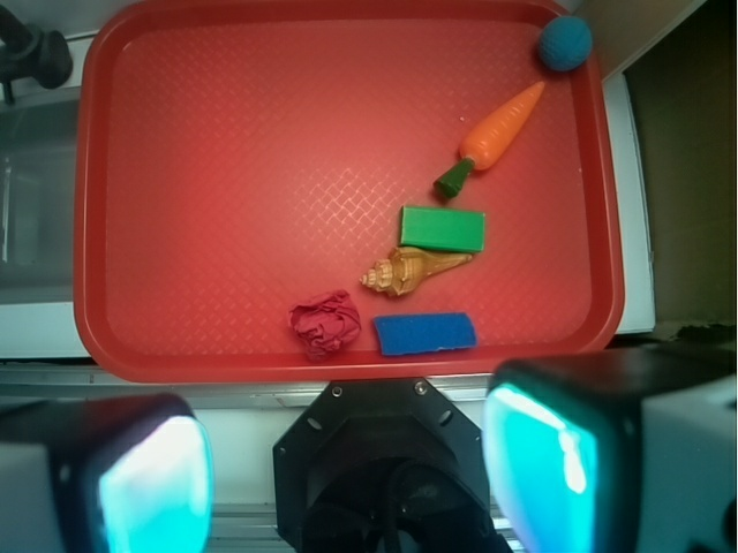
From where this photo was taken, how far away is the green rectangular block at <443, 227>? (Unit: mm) I'd say 273 mm.
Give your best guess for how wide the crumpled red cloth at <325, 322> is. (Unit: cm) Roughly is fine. Approximately 5 cm.
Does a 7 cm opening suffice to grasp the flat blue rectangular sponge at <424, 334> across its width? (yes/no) yes
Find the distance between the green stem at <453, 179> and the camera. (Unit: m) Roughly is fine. Close to 0.27 m.
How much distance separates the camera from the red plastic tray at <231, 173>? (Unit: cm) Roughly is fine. Looks like 29 cm.
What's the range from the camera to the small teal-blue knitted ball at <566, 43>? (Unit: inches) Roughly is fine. Close to 10 in.
